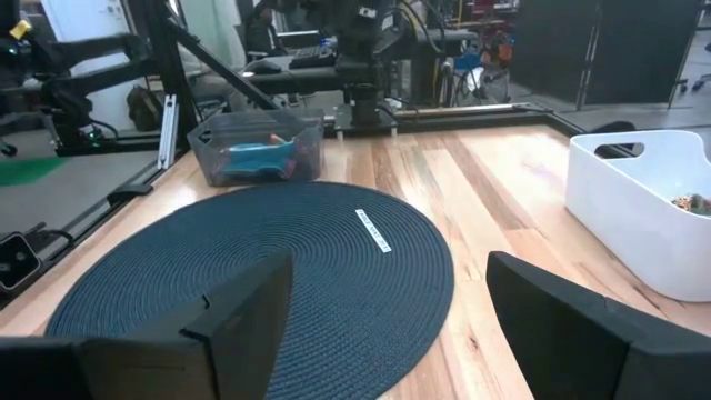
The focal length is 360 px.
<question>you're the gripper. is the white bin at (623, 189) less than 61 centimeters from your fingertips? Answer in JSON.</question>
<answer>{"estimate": true}</answer>
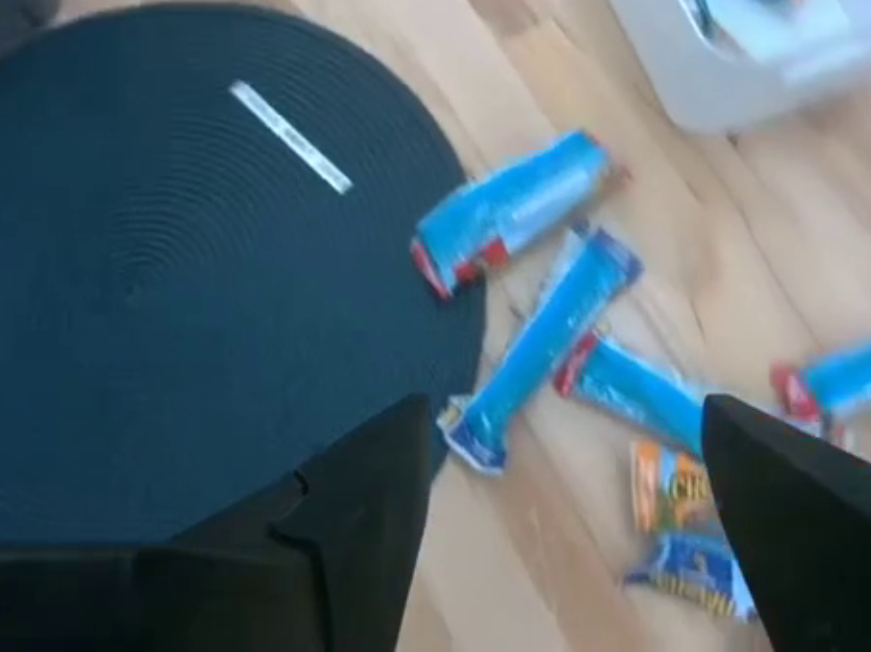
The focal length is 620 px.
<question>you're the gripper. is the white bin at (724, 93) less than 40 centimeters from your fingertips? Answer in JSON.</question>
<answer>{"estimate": true}</answer>
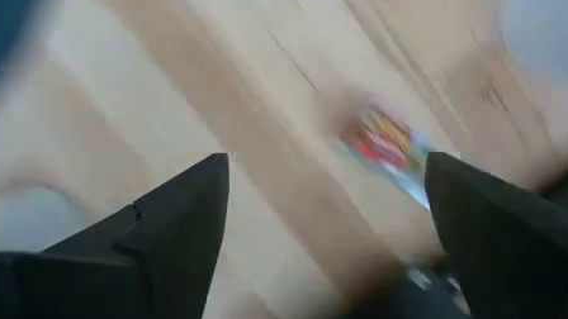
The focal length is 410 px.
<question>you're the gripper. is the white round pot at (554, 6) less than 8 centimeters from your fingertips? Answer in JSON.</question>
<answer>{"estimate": false}</answer>
